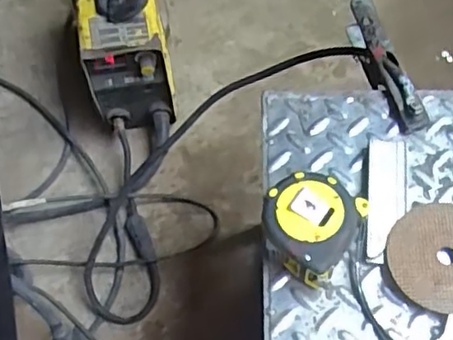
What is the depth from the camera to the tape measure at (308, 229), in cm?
52.0
